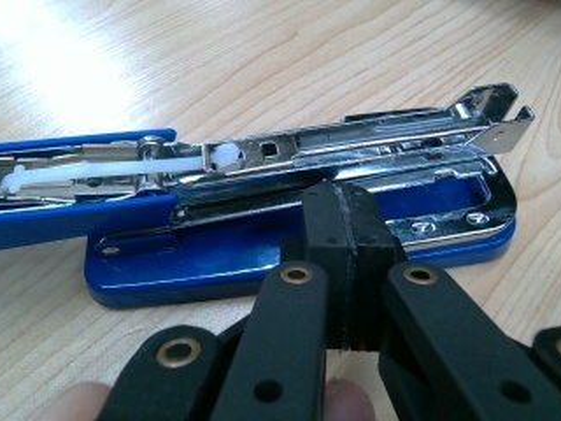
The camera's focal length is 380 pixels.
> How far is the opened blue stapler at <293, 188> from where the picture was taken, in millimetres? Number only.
103
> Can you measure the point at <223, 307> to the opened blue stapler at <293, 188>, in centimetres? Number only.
4
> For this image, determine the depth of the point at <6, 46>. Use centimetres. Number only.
18
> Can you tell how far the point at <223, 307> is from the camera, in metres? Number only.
0.11
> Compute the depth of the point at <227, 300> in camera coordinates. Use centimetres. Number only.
11
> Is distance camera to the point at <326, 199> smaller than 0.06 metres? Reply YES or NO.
NO.
